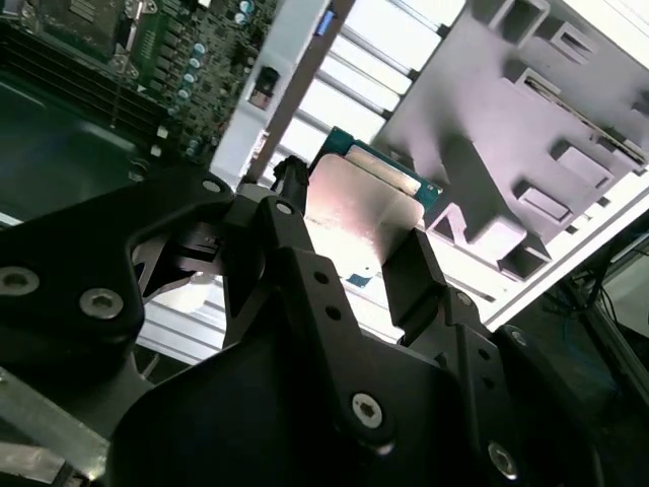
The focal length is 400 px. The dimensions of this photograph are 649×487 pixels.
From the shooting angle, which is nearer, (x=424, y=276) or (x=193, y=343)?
(x=424, y=276)

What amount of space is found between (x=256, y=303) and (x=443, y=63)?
0.995 feet

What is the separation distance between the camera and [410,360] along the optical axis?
0.293 ft

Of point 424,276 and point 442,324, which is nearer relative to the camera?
point 442,324

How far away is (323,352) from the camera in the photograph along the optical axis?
0.071m

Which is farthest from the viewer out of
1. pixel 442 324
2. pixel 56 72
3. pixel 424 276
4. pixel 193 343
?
pixel 193 343

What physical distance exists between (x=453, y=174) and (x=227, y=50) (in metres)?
0.212

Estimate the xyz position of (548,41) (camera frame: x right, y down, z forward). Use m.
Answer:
(0.167, -0.148, 0.296)

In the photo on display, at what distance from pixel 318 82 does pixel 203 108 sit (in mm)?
103

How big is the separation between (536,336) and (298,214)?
184.8 cm

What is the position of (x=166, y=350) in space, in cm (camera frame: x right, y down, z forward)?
(-22.4, 15.8, 57.2)

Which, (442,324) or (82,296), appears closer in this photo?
(82,296)

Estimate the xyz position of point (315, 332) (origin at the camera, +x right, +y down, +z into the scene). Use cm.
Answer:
(-0.1, 1.7, 7.4)

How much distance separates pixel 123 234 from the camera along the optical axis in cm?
8.0

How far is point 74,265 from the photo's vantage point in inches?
2.71

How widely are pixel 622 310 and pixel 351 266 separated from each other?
1.649 m

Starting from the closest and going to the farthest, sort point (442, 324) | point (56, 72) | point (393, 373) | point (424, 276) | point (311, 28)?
point (393, 373), point (442, 324), point (424, 276), point (311, 28), point (56, 72)

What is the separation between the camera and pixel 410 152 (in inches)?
14.71

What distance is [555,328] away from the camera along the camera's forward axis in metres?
1.639

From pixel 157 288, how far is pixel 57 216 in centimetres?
3.2

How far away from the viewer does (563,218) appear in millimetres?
389

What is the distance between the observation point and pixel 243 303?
0.107m

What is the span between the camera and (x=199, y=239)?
106 mm
